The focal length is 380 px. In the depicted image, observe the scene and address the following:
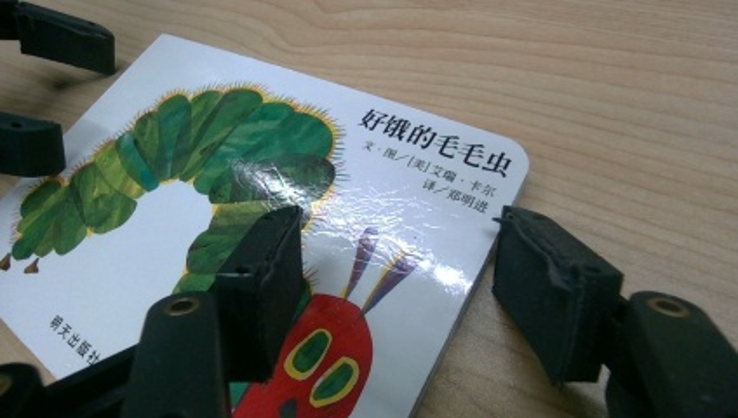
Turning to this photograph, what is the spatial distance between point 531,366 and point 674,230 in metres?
0.06

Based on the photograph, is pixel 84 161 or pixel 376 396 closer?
pixel 376 396

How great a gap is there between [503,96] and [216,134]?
10.6cm

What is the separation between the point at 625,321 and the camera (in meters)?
0.06

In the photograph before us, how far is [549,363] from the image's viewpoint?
0.07 metres

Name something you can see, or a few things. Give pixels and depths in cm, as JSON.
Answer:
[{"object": "cover", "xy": [261, 175], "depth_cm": 12.7}]

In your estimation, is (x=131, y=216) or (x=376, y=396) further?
(x=131, y=216)

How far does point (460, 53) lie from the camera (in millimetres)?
150

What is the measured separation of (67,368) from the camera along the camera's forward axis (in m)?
0.10

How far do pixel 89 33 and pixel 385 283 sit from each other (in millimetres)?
198

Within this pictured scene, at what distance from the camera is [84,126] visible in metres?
0.16

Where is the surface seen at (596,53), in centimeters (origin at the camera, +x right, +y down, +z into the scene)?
(8.2, -5.6, 13.4)

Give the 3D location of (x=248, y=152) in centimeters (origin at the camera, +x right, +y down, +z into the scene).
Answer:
(-4.2, -2.0, 13.3)

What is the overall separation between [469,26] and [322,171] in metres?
0.09

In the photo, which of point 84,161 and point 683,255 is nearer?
point 683,255

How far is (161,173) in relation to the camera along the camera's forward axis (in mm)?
138

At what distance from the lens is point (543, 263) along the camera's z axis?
72mm

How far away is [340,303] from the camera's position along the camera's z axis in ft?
0.33
